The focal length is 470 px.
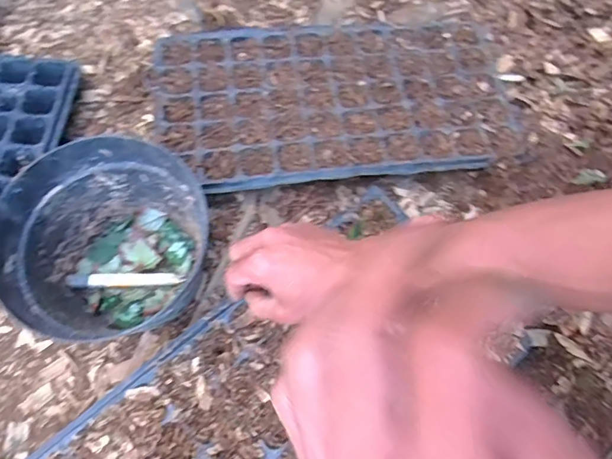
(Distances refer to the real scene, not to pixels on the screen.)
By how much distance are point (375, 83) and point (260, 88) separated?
17.7 cm

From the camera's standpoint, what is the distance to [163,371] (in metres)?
0.521

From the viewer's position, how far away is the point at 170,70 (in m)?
0.706

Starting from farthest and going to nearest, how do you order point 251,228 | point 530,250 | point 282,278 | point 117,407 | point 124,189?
point 251,228 > point 124,189 > point 117,407 > point 282,278 > point 530,250

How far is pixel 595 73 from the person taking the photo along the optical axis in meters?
0.721

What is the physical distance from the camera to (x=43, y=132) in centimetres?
65.1

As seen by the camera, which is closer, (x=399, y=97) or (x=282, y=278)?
(x=282, y=278)

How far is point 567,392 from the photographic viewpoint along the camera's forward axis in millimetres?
583

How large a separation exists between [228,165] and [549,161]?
47.7cm

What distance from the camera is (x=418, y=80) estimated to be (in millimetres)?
726

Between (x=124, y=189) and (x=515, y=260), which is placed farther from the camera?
(x=124, y=189)

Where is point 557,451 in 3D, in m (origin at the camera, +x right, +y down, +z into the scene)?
(0.070, 0.062, 0.129)

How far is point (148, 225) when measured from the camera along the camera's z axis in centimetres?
61.8

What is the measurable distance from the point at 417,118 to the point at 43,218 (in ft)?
1.690

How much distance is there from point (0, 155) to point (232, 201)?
31.7 cm

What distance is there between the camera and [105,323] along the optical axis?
1.870ft

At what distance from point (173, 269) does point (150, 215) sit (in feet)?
0.257

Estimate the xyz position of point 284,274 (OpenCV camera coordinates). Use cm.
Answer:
(-1.8, 3.7, 38.6)

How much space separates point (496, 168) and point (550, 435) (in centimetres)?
59.1

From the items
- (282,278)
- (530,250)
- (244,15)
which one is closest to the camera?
(530,250)

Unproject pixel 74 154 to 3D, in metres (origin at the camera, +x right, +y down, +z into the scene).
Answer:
(-0.255, -0.083, 0.515)

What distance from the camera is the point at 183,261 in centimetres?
61.2

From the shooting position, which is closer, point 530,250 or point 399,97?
point 530,250
